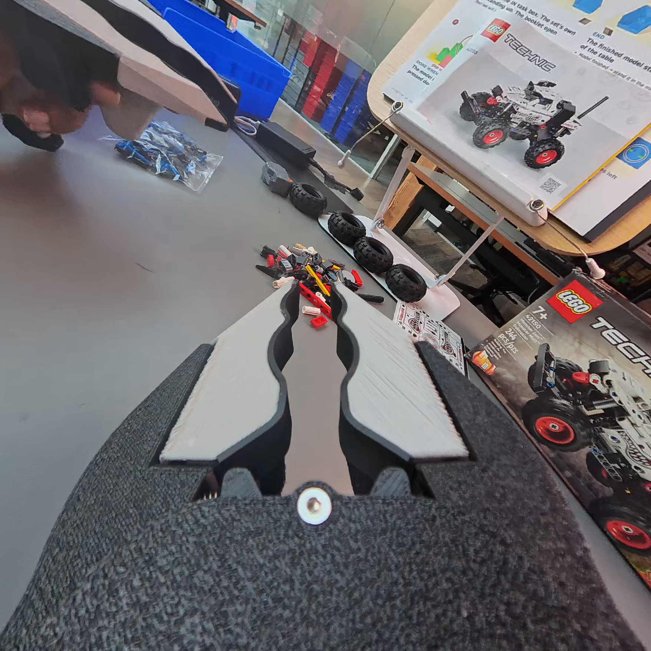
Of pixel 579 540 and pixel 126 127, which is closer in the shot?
pixel 579 540

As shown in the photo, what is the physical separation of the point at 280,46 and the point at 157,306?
238.72 inches

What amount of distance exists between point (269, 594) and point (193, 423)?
0.038 meters

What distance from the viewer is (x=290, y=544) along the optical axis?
0.048m

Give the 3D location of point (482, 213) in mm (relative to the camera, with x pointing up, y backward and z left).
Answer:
(625, -1645, -864)

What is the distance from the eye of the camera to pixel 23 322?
15.3 cm

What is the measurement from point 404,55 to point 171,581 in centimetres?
50.4

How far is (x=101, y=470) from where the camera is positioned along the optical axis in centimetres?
6.1

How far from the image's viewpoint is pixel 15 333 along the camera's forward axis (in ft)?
0.487

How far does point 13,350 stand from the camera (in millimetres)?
143

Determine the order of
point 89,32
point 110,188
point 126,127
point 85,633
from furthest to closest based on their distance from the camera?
point 110,188 → point 126,127 → point 89,32 → point 85,633

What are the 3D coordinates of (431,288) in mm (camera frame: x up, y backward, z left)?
(57, -456, -160)

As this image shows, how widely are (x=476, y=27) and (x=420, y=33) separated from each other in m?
0.066

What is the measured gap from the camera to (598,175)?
28.2 cm

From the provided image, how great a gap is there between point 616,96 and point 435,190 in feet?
4.797

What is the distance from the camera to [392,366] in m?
0.088

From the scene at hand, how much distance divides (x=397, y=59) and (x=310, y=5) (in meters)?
5.401

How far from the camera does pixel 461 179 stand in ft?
1.085

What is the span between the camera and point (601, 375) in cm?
27.0

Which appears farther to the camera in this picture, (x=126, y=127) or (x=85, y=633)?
(x=126, y=127)

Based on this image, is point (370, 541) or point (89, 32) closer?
point (370, 541)

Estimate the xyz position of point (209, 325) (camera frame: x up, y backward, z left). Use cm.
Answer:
(0.0, -21.2, 8.3)

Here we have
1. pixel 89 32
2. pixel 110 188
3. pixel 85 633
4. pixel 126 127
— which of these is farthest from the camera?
pixel 110 188
